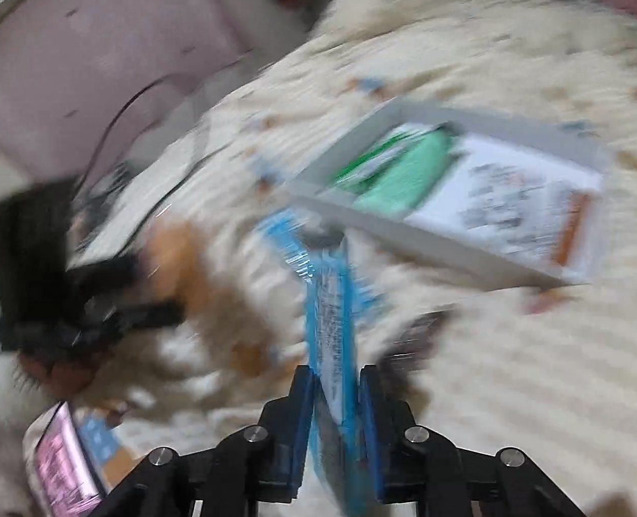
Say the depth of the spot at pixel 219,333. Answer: The spot at pixel 219,333 sits about 22.9 cm away.
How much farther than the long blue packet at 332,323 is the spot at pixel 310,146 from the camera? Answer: Close to 23.4 cm.
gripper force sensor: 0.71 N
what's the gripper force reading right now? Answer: The gripper force sensor reads 0.71 N.
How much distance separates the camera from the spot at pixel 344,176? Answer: About 31.1 cm.
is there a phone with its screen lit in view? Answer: Yes, a phone with a lit screen is at the lower left.
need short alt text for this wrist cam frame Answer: Robot gripper over a cluttered cream blanket
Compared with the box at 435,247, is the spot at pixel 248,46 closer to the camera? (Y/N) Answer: N
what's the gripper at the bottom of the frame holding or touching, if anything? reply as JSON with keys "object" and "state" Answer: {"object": "long blue and clear packet", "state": "between the gripper jaws"}
